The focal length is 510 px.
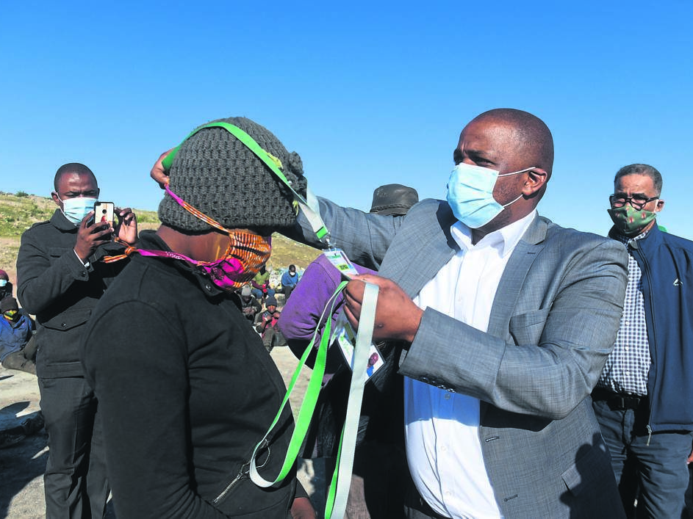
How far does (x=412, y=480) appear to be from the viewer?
2.25 meters

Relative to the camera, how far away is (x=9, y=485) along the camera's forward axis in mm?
4974

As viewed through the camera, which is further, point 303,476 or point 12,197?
point 12,197

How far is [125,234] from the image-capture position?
3572mm

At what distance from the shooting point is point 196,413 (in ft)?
4.75

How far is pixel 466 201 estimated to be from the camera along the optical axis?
2208mm

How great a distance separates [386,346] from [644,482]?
88.9 inches

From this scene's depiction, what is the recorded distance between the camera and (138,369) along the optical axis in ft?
4.17

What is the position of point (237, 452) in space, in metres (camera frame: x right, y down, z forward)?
(-0.34, 0.59, 1.56)

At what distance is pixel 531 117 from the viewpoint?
7.03 feet

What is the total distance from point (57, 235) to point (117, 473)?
3322 mm

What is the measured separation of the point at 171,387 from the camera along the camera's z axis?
1314mm

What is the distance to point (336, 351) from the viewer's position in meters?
2.53

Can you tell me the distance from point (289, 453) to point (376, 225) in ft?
3.69

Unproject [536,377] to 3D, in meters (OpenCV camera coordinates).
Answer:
(0.57, 0.36, 1.53)

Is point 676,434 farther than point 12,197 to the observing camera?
No

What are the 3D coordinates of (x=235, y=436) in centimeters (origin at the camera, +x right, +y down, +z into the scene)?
(-34, 54, 155)

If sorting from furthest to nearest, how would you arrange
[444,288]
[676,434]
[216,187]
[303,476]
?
[303,476] > [676,434] > [444,288] > [216,187]

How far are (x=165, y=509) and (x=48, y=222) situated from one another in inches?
145

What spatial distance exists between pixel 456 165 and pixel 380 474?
218cm

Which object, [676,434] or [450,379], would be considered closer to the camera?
[450,379]

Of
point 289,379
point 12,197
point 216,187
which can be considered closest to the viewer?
point 216,187

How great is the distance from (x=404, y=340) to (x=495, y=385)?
1.01 feet
